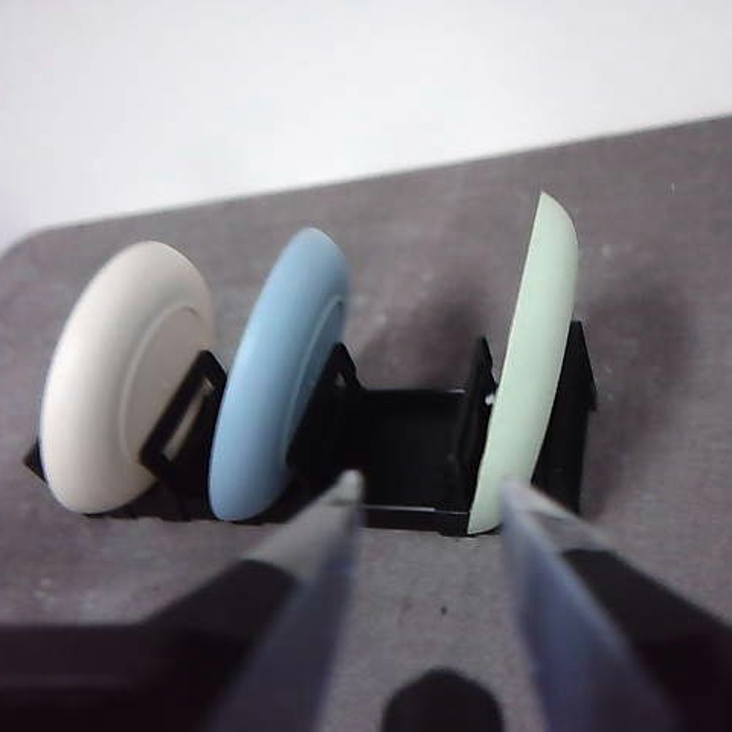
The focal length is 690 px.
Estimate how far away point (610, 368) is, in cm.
51.1
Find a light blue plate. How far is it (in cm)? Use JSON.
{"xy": [295, 327], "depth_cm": 38.4}
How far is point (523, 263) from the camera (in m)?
0.628
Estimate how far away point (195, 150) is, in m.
0.868
